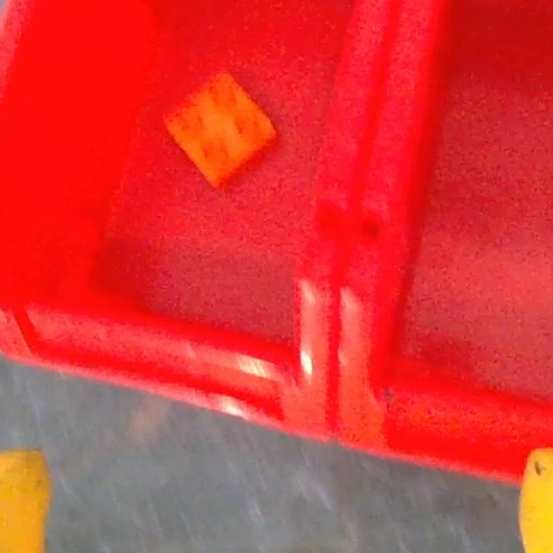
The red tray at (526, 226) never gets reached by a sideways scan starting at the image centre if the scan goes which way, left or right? Left
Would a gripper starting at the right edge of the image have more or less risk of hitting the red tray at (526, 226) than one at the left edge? More
